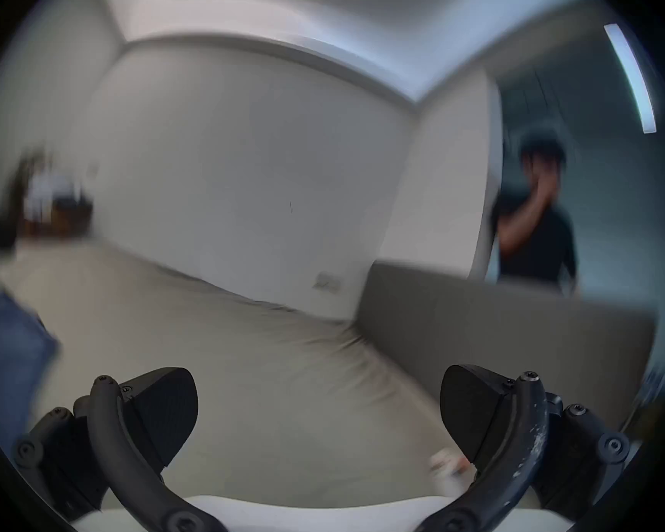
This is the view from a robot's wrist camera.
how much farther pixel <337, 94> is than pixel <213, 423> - 99.2 cm
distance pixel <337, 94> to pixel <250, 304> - 162.2 cm
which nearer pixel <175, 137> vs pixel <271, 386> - pixel <271, 386>
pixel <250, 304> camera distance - 119.0 cm
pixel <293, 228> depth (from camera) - 137.0 cm
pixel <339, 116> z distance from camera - 134.8 cm
